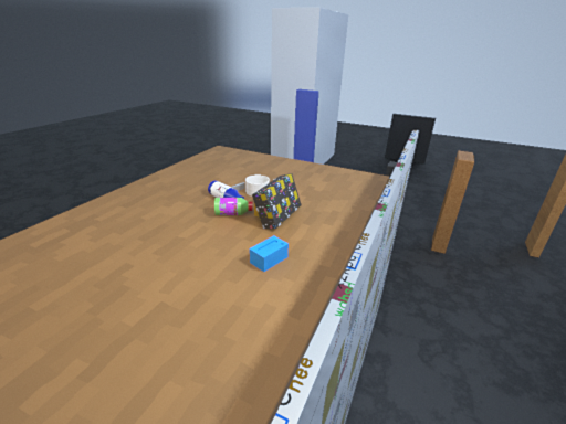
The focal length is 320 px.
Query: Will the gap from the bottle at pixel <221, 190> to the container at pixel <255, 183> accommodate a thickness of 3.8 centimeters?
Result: yes
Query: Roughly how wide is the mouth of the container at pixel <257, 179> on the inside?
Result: 7.8 centimeters
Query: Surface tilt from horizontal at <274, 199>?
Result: 69°
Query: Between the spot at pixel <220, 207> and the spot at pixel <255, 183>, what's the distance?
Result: 25.4 centimeters
